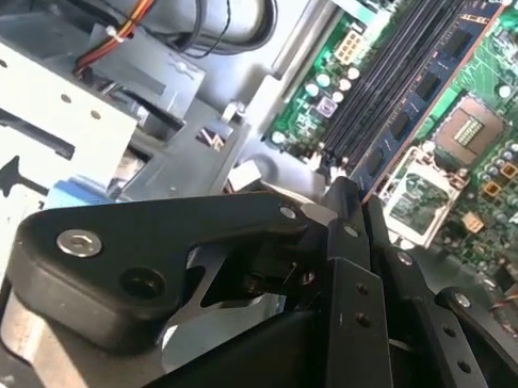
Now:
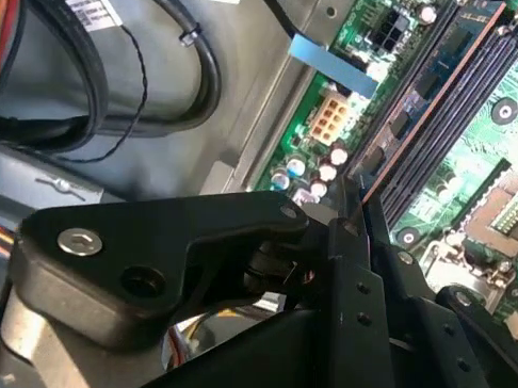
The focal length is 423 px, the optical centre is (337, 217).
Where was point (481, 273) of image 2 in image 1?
[445, 174]
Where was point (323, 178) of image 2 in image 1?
[341, 88]
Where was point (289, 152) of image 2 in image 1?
[319, 71]
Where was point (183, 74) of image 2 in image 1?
[251, 12]
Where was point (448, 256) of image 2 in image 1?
[422, 159]
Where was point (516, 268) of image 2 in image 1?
[471, 174]
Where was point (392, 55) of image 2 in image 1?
[393, 7]
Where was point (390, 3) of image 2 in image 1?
out of view
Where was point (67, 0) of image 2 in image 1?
out of view
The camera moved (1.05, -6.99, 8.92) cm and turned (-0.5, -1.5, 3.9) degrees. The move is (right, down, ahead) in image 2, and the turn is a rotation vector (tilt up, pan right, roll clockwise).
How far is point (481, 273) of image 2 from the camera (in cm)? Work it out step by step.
Match in image 1: (445, 174)
Lens distortion: small
Corrected for the turn = (445, 174) rotated by (0.5, 1.5, -3.9) degrees = (454, 162)
Disparity in y = 162 - 273 = -111 px
Pixels from centre = 162 - 217 = -55 px
Depth = (focal length * move down - pixels from centre * move ahead) / disparity = (423 * (-6.99) - (-55) * 8.92) / (-111) = (-2956.77 - (-490.6)) / (-111) = -2466.17 / (-111) = 22.2 cm
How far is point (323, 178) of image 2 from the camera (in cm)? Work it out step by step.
Match in image 1: (341, 88)
Lens distortion: small
Corrected for the turn = (341, 88) rotated by (0.5, 1.5, -3.9) degrees = (343, 84)
Disparity in y = 84 - 178 = -94 px
Pixels from centre = 84 - 217 = -133 px
Depth = (focal length * move down - pixels from centre * move ahead) / disparity = (423 * (-6.99) - (-133) * 8.92) / (-94) = (-2956.77 - (-1186.36)) / (-94) = -1770.41 / (-94) = 18.8 cm
